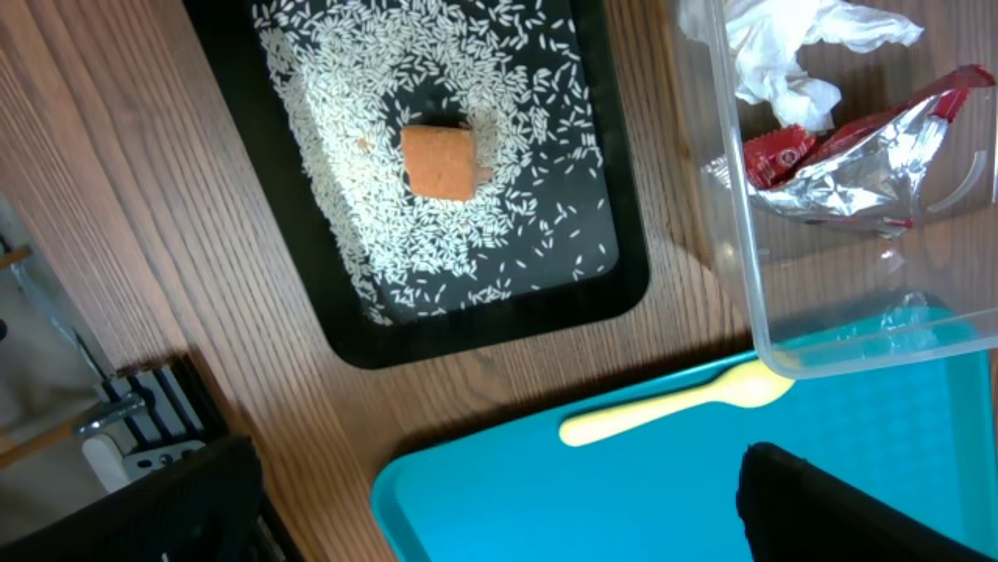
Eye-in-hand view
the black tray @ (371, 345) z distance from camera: 12 inches.
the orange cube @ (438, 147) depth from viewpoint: 10 inches.
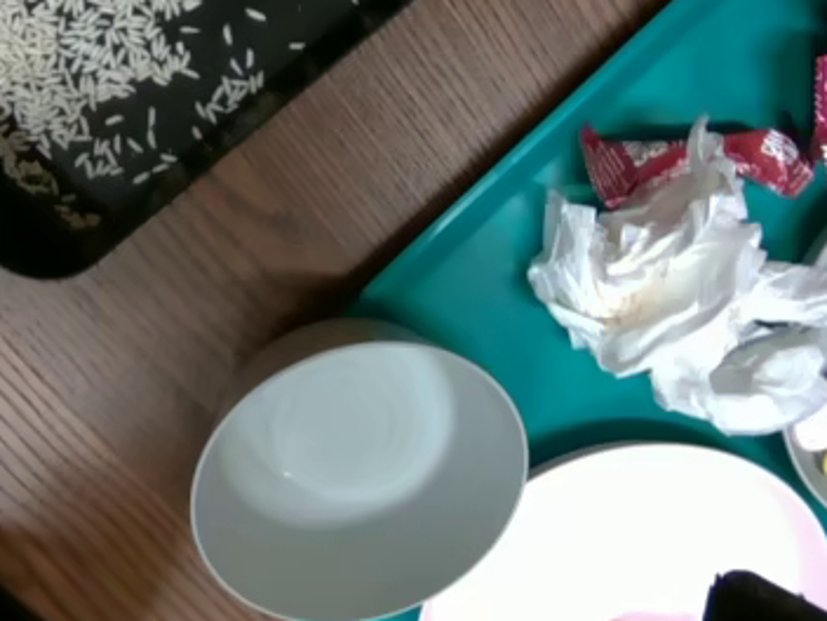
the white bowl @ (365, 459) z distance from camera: 12 inches.
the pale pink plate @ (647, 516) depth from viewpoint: 13 inches.
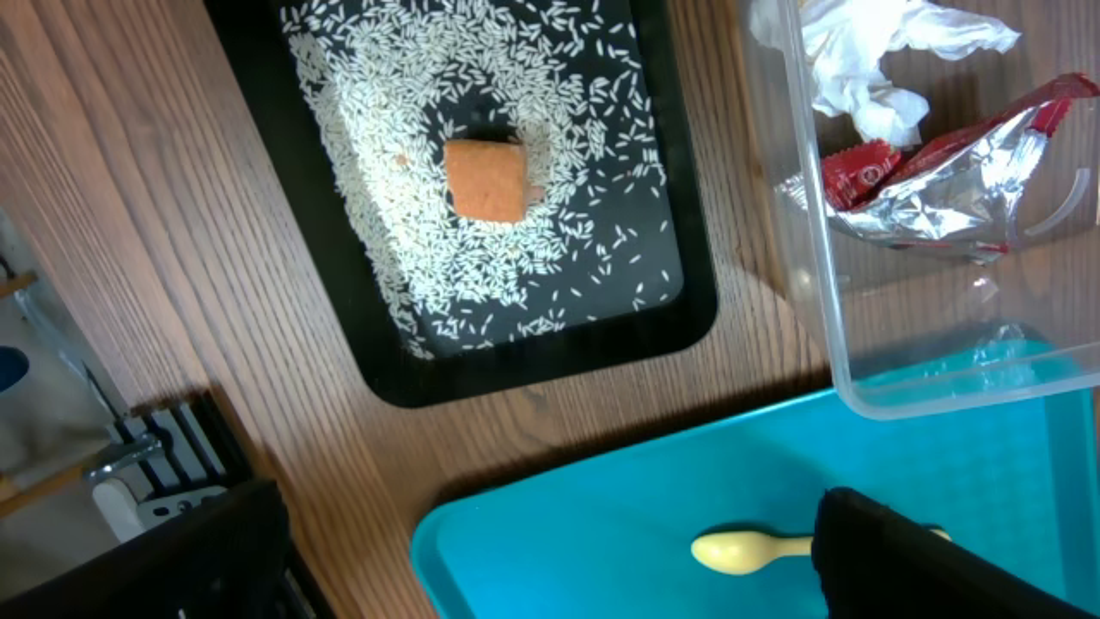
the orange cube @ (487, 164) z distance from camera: 10 inches.
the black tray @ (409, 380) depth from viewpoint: 12 inches.
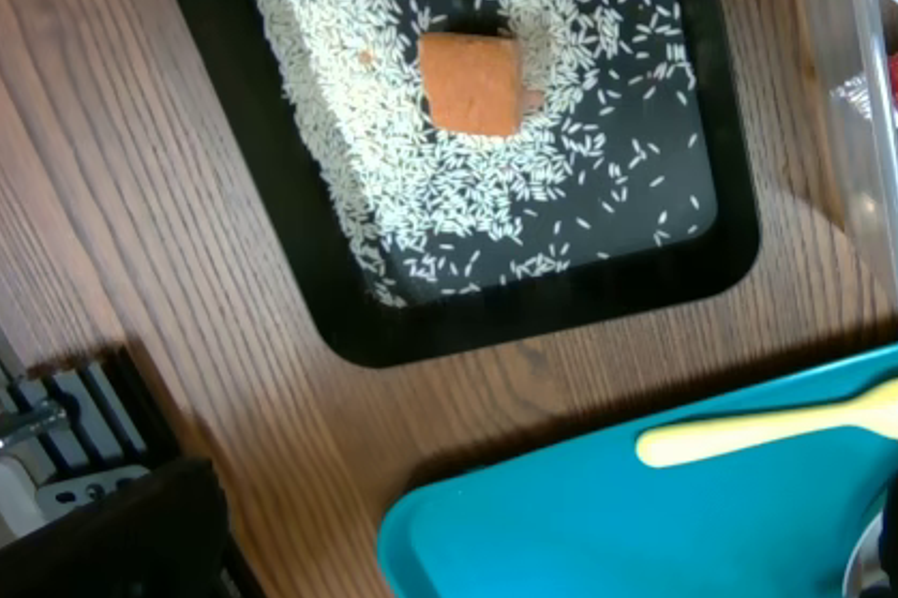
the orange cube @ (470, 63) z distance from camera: 10 inches.
